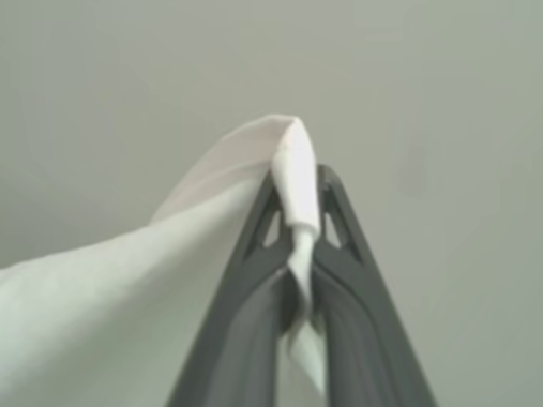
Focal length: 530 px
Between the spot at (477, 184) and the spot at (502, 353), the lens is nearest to the spot at (477, 184).
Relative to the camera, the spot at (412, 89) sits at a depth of 0.453 m.
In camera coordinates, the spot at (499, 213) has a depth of 0.485 m.
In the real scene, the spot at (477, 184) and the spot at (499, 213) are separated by 0.035 m, point to point.
